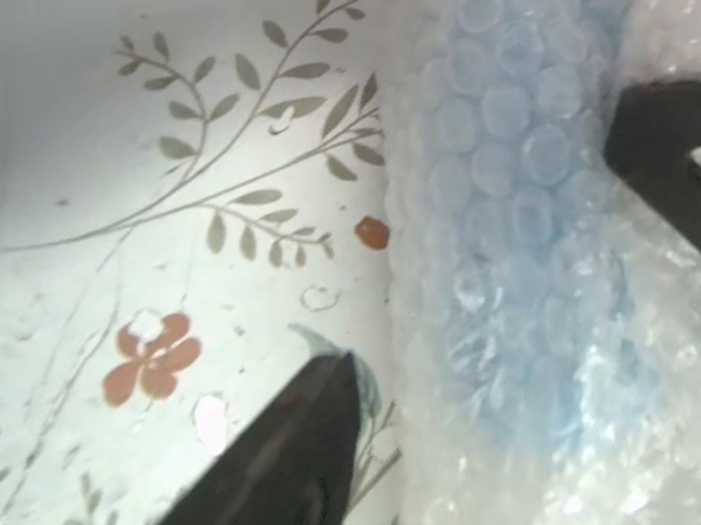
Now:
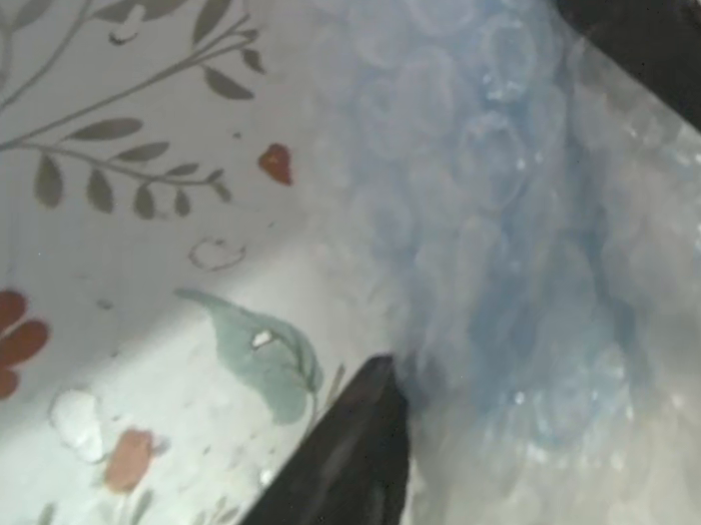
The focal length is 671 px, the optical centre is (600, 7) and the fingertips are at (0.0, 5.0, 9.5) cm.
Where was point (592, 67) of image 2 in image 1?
[624, 200]
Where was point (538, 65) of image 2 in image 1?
[599, 201]
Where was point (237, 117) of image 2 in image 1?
[344, 194]
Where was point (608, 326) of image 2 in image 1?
[631, 381]
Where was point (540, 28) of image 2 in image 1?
[600, 176]
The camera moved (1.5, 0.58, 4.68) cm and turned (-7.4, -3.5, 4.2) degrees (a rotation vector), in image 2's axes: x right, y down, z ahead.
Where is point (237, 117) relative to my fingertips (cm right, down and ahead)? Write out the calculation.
Match in image 1: (344, 194)
Lens distortion: small
Corrected for the turn = (344, 194) rotated by (7.4, 3.5, -4.2) degrees = (407, 116)
Disparity in x = 407 − 237 = 170 px
Pixels from centre = 407 − 600 = -193 px
Depth = (focal length × move right − pixels from centre × move ahead) / disparity = (671 × 1.5 − (-193) × 4.68) / 170 = (1006.5 − (-903.24)) / 170 = 1909.74 / 170 = 11.2 cm
Right of the camera = (x − centre x) × depth / focal length = (237 − 600) × 11.2 / 671 = -6.1 cm
Down from the camera = (y − centre y) × depth / focal length = (117 − 7) × 11.2 / 671 = 1.8 cm
Offset = (right, down, depth) − fingertips = (-6.1, 1.8, 11.2) − (0.0, 5.0, 9.5) = (-6.1, -3.2, 1.7) cm
Would closing now pinch that exact spot? no
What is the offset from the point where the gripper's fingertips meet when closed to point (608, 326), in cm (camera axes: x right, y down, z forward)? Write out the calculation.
Match in image 1: (631, 381)
Lens distortion: small, but non-square pixels can throw off triangulation
Estimated depth ≈ 9.6 cm
Right of the camera ≈ 0.1 cm
Down from the camera ≈ 4.3 cm
Offset = (right, down, depth) − fingertips = (0.1, 4.3, 9.6) − (0.0, 5.0, 9.5) = (0.1, -0.7, 0.1) cm
Would closing now pinch that exact spot? yes
